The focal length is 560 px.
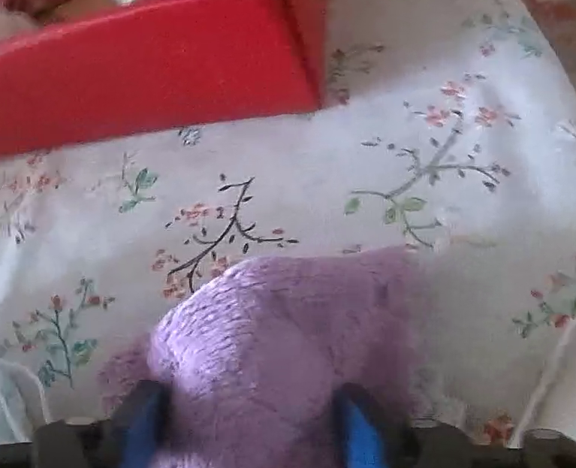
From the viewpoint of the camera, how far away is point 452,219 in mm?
191

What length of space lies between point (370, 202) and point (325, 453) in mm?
104

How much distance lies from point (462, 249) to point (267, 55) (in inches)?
3.87

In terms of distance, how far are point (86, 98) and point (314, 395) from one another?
0.169m

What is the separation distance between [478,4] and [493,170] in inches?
3.81

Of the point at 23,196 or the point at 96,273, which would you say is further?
the point at 23,196

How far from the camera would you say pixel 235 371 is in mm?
117

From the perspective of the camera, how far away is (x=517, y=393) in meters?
0.157

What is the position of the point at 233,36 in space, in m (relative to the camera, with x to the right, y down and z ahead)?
(-0.019, -0.071, 0.193)

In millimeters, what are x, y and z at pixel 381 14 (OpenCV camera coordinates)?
(46, -104, 250)

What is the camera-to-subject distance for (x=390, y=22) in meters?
0.246

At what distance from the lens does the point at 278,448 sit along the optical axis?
0.116 metres

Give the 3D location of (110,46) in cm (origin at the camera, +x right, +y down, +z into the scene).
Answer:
(-6.7, -7.3, 19.9)

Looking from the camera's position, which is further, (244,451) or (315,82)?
(315,82)

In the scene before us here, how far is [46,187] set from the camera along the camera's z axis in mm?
249

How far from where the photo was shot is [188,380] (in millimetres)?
120

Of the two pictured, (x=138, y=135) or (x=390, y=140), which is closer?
(x=390, y=140)

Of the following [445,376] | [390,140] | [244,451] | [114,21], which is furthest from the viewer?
[390,140]

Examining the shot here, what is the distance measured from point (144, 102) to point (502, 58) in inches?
6.04

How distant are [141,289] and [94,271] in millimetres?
25

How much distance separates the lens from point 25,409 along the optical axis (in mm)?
187

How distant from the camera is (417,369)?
0.546 feet

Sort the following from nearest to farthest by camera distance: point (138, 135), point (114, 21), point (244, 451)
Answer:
point (244, 451), point (114, 21), point (138, 135)
